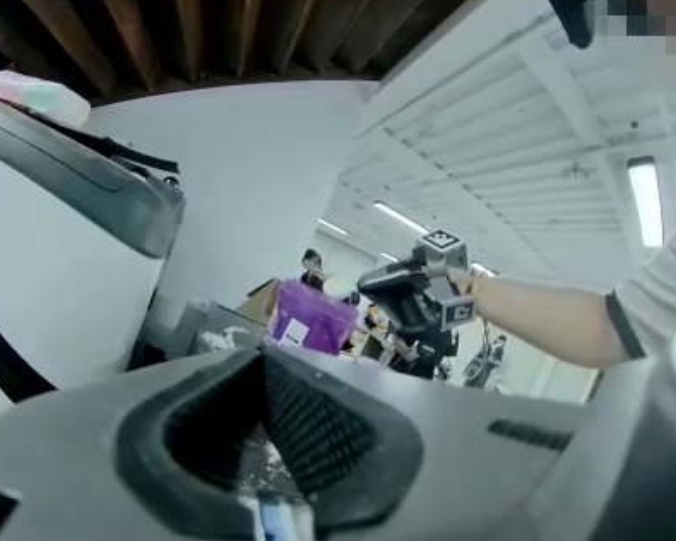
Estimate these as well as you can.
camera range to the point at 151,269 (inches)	13.5
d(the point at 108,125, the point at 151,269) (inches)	58.6
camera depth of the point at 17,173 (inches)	5.2
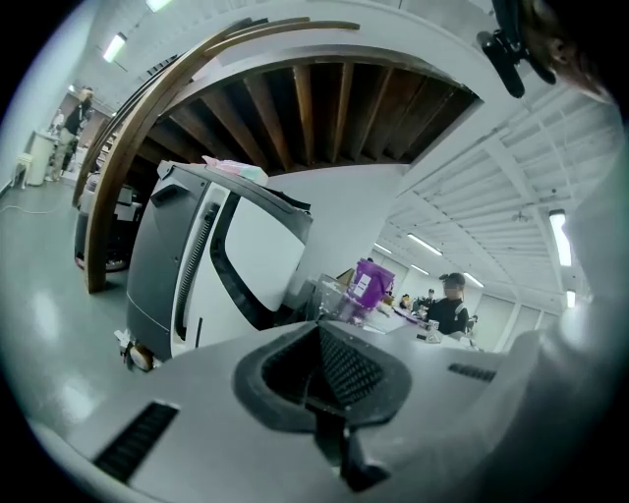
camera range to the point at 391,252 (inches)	169.5
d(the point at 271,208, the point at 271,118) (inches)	39.6
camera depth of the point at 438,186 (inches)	70.2
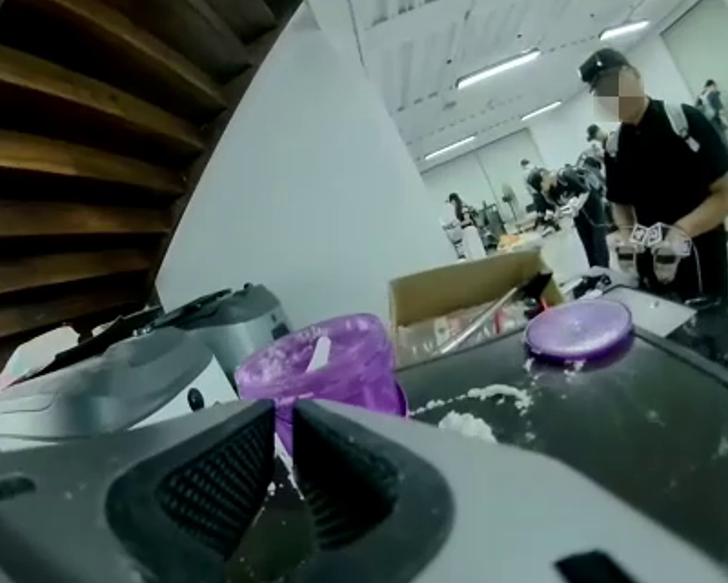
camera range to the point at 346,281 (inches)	60.1
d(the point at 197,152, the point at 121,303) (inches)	43.0
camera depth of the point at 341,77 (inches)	49.7
